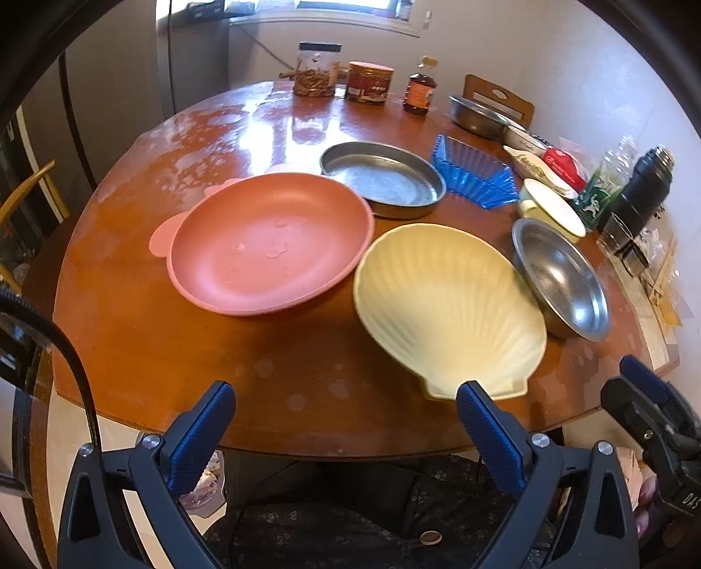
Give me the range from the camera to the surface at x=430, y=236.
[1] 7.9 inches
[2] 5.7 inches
1

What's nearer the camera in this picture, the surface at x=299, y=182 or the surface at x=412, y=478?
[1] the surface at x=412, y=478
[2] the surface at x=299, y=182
2

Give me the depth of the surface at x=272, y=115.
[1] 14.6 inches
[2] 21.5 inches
1

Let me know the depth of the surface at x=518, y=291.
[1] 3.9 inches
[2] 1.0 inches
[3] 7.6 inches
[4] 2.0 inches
3

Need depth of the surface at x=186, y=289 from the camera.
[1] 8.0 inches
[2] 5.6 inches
2

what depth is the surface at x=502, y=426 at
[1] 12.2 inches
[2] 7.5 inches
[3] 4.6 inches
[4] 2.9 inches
4

